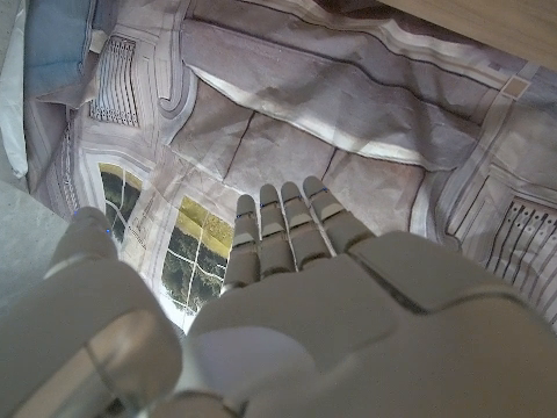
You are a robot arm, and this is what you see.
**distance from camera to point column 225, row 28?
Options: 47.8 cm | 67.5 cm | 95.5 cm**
47.8 cm

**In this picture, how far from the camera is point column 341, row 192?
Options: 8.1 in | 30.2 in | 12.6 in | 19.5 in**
19.5 in

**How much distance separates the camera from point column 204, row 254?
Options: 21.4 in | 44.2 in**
21.4 in

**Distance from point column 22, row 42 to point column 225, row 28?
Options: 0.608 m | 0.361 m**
0.608 m

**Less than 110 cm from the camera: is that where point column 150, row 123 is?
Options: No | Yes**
Yes

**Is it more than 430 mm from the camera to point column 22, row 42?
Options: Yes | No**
Yes

